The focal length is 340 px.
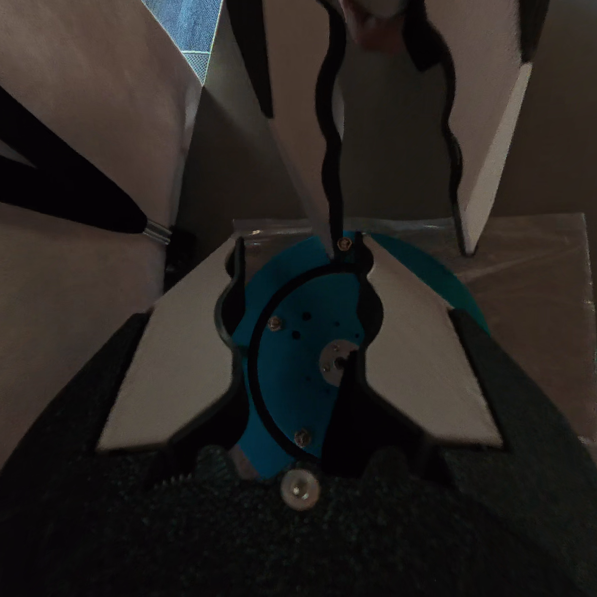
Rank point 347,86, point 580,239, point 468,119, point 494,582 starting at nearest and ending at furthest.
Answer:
point 494,582 → point 468,119 → point 580,239 → point 347,86

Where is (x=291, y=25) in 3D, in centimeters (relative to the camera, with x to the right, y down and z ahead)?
(-0.3, -9.4, 10.8)

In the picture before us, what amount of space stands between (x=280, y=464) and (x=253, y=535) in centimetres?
11.1

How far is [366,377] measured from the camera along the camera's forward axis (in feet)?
0.246

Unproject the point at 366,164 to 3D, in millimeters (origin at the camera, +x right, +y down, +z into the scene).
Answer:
(38, -77, 187)

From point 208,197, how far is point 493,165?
162mm

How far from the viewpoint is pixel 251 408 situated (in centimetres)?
16.0

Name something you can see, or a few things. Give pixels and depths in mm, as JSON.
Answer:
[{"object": "standoff", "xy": [345, 243], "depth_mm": 150}, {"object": "disc", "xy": [293, 371], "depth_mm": 157}]

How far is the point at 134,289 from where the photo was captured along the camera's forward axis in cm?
19.0

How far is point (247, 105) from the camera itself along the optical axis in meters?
0.216

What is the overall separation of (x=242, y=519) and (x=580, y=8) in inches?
10.53

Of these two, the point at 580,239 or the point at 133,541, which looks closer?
the point at 133,541

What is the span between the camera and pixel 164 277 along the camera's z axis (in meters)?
0.208

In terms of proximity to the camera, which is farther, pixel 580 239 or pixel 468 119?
pixel 580 239

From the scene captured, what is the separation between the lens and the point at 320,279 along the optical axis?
0.159 m

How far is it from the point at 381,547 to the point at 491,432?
0.102ft

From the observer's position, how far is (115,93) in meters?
0.167

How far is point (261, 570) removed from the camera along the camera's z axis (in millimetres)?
47
